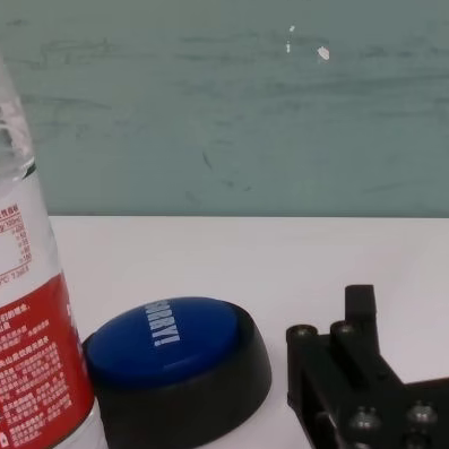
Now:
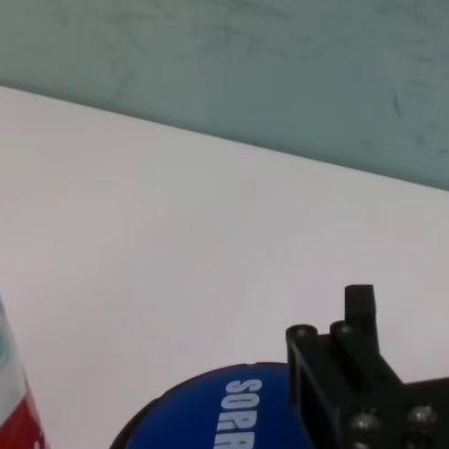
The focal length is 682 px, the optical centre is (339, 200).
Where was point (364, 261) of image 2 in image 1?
[205, 265]
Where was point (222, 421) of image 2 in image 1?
[147, 318]
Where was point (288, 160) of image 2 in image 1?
[124, 219]
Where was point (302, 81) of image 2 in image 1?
[128, 155]
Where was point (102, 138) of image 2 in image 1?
out of view
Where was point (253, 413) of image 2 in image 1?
[166, 311]
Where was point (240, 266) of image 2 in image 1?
[109, 286]
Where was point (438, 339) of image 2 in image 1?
[268, 292]
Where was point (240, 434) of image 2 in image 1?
[161, 320]
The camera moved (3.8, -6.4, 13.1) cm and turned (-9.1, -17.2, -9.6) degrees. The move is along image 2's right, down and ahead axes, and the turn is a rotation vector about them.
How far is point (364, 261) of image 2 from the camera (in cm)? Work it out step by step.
Match in image 1: (205, 265)
Lens distortion: small
With the camera's turn undone = (205, 265) rotated by (9.1, 17.2, 9.6) degrees = (411, 150)
Parallax in y = 150 − 261 = -111 px
Pixels from centre = 150 − 200 = -50 px
Depth = (focal length × move down − pixels from centre × move ahead) ÷ parallax = (682 × (-6.4) − (-50) × 13.1) ÷ (-111) = (-4364.8 − (-655)) ÷ (-111) = -3709.8 ÷ (-111) = 33.4 cm
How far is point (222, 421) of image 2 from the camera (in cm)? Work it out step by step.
Match in image 1: (147, 318)
Lens distortion: small
With the camera's turn undone = (147, 318) rotated by (9.1, 17.2, 9.6) degrees = (350, 191)
Parallax in y = 191 − 421 = -230 px
Pixels from centre = 191 − 200 = -9 px
Depth = (focal length × move down − pixels from centre × move ahead) ÷ parallax = (682 × (-6.4) − (-9) × 13.1) ÷ (-230) = (-4364.8 − (-117.9)) ÷ (-230) = -4246.9 ÷ (-230) = 18.5 cm
